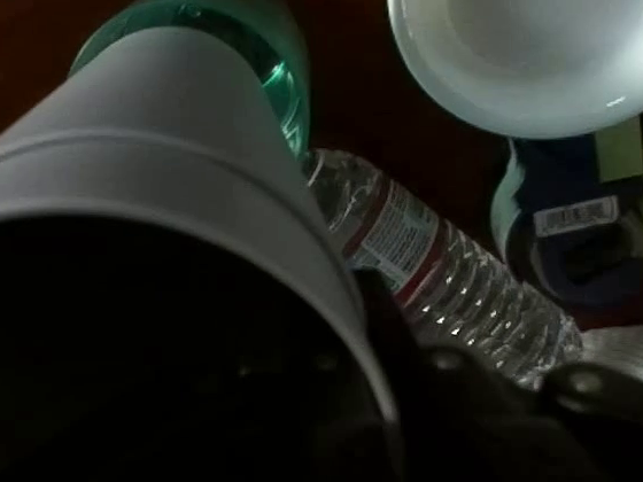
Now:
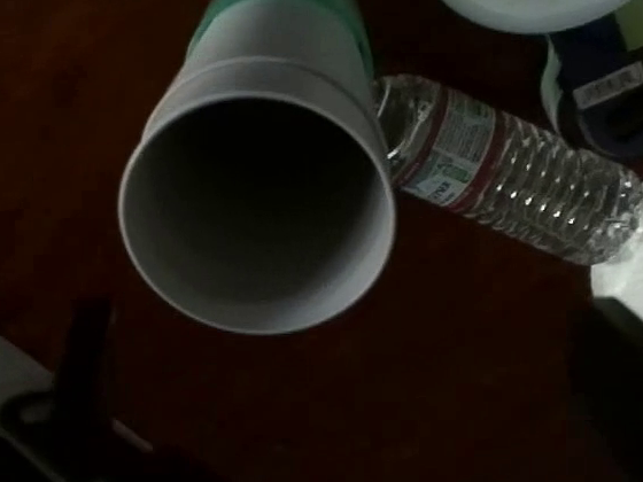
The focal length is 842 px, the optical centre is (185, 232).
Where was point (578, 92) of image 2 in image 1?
[539, 216]
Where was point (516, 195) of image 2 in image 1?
[443, 321]
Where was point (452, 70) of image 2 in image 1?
[400, 159]
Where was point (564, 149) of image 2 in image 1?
[506, 279]
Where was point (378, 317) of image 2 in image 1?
hidden
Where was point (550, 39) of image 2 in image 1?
[514, 146]
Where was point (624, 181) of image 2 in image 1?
[563, 329]
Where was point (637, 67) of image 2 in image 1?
[611, 201]
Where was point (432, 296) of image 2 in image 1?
hidden
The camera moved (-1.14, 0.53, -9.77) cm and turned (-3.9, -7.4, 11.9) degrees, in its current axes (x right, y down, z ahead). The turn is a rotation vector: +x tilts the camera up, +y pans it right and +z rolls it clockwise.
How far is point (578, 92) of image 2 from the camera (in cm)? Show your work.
Same point in image 1: (539, 216)
Lens distortion: small
Corrected for the turn = (539, 216) rotated by (3.9, 7.4, -11.9) degrees = (659, 66)
Parallax in x = 659 − 578 = 81 px
Pixels from centre = 659 − 185 = 474 px
Depth = (focal length × move right − pixels from centre × move ahead) / parallax = (842 × (-1.14) − 474 × (-9.77)) / 81 = (-959.88 − (-4630.98)) / 81 = 3671.1 / 81 = 45.3 cm
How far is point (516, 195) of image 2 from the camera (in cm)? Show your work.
Same point in image 1: (443, 321)
Lens distortion: small
Corrected for the turn = (443, 321) rotated by (3.9, 7.4, -11.9) degrees = (574, 197)
Parallax in x = 574 − 516 = 58 px
Pixels from centre = 574 − 185 = 389 px
Depth = (focal length × move right − pixels from centre × move ahead) / parallax = (842 × (-1.14) − 389 × (-9.77)) / 58 = (-959.88 − (-3800.53)) / 58 = 2840.65 / 58 = 49.0 cm
